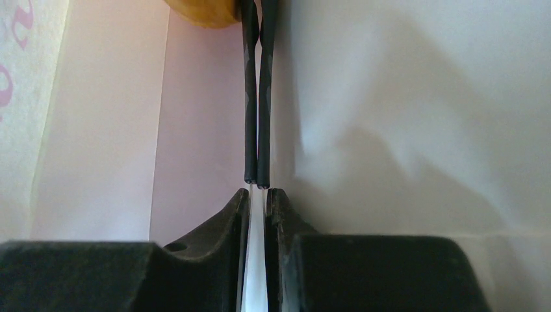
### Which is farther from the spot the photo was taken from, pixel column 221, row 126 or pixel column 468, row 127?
pixel column 221, row 126

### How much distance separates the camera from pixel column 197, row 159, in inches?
6.4 inches

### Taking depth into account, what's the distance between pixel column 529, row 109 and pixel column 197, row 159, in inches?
5.7 inches

